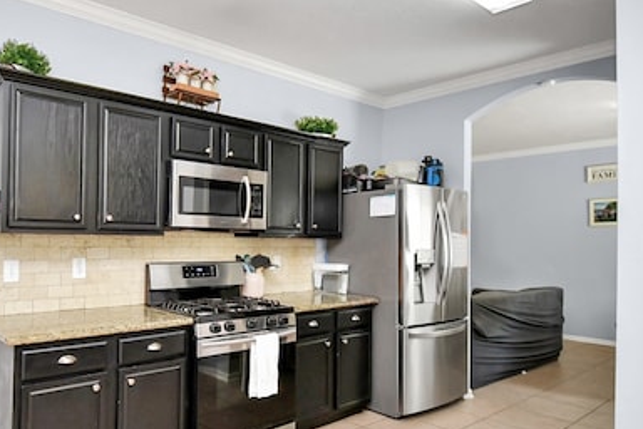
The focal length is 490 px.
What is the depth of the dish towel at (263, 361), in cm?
296.9
